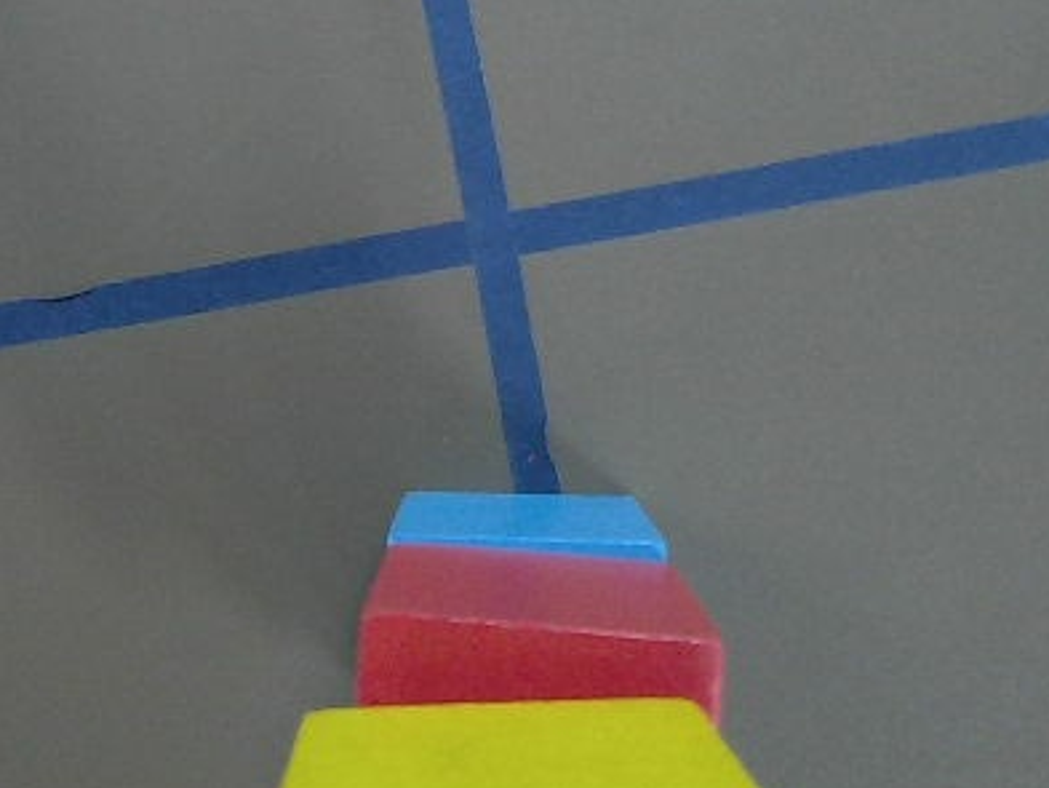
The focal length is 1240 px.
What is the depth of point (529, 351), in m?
0.27
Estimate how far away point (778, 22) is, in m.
0.27
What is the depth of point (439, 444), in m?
0.27
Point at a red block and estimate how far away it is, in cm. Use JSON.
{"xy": [465, 626], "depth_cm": 18.5}
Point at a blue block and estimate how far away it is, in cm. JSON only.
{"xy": [524, 522], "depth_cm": 23.7}
